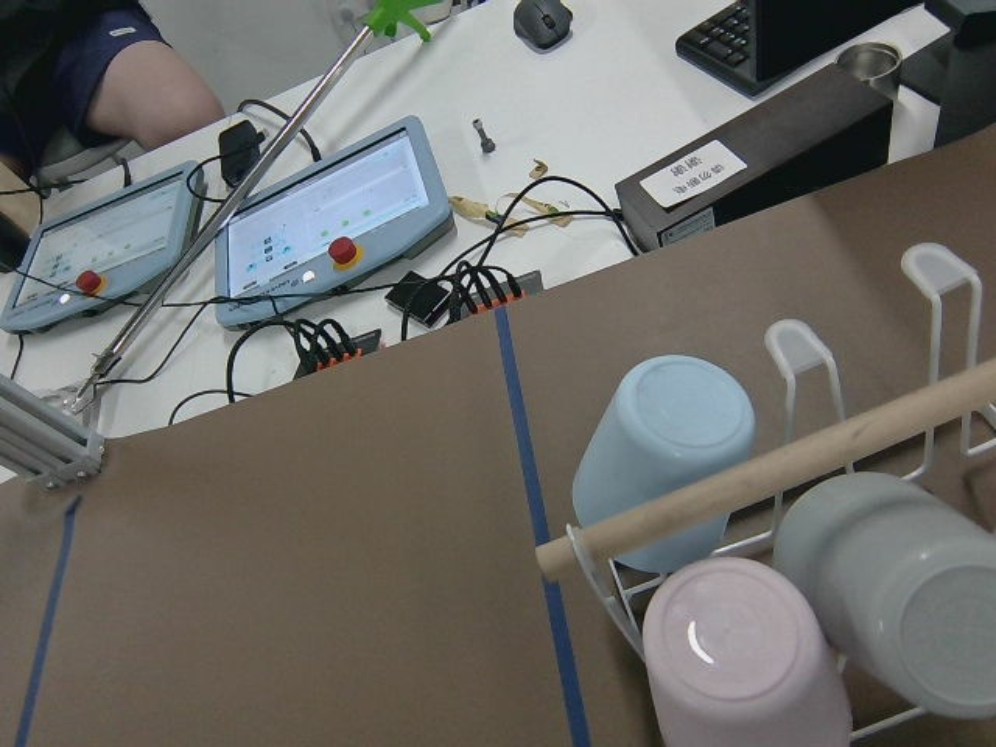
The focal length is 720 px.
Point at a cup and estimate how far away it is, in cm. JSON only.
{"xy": [894, 568], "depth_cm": 22.8}
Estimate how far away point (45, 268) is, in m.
1.023
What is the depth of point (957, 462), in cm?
39.3
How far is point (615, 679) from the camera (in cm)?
39.3
